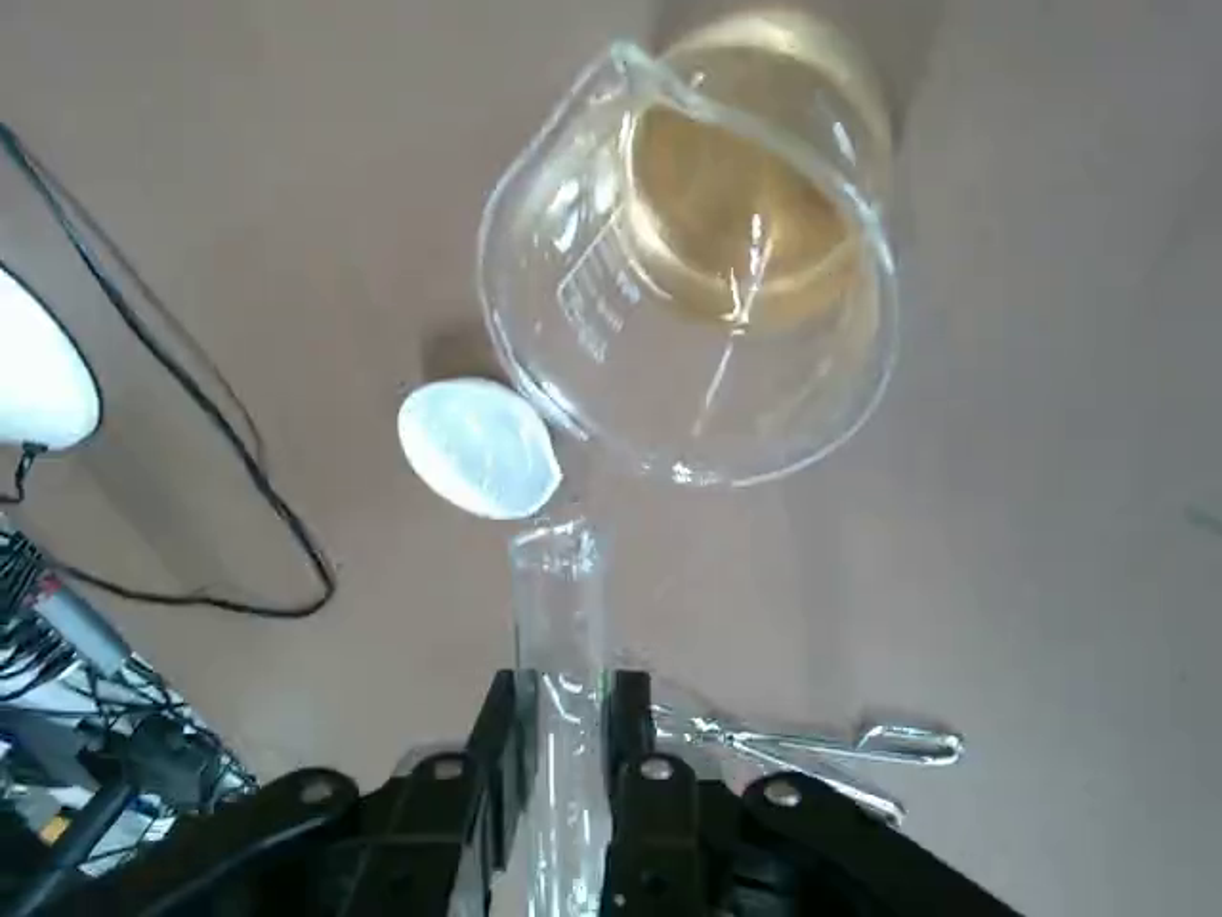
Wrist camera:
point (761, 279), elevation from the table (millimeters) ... 25
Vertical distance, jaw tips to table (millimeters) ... 139
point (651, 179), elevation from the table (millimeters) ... 21
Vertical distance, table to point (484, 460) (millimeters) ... 20
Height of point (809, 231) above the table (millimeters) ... 19
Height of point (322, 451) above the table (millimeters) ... 0
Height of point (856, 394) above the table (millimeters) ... 96
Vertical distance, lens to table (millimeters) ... 212
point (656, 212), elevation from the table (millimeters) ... 23
